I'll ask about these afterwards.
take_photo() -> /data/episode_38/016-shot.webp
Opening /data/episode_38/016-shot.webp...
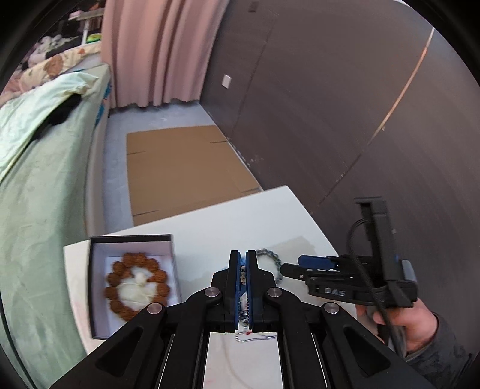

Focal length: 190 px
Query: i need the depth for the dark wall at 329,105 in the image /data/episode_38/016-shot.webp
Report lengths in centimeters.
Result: 56.0 centimetres
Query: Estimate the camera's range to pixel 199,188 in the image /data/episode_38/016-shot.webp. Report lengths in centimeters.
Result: 90.3 centimetres
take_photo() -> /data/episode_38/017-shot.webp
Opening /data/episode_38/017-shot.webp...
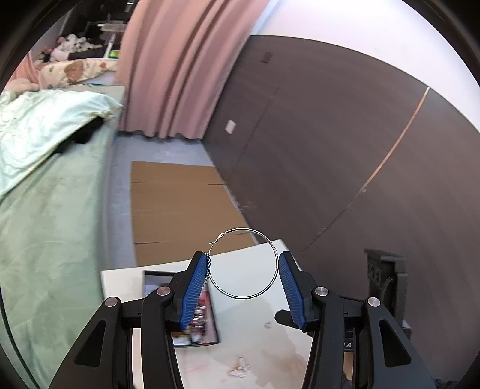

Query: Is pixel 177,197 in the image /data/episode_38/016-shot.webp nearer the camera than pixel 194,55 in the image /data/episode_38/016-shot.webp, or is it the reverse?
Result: Pixel 177,197 in the image /data/episode_38/016-shot.webp
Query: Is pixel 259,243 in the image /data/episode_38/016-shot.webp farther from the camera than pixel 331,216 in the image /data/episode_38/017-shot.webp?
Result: Nope
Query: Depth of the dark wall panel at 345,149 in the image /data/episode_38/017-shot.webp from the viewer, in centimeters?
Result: 64.9 centimetres
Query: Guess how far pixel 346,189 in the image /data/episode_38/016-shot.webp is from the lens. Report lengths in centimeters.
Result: 60.2 centimetres
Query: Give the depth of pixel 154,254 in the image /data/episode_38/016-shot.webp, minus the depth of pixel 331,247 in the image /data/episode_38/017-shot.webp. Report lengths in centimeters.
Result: -49.9 centimetres
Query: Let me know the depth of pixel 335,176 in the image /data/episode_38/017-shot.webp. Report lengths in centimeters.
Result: 69.6 centimetres
